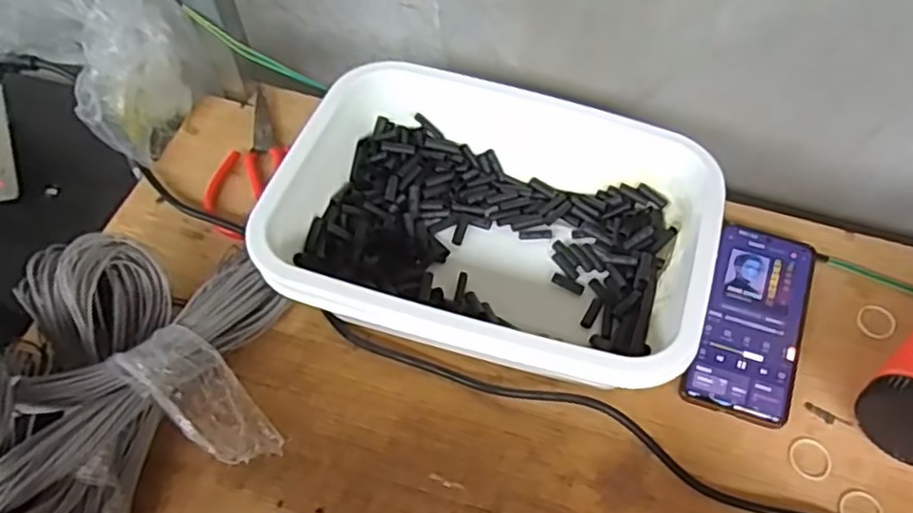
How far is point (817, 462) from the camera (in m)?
0.474
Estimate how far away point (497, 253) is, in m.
0.463
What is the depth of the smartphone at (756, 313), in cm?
52.3
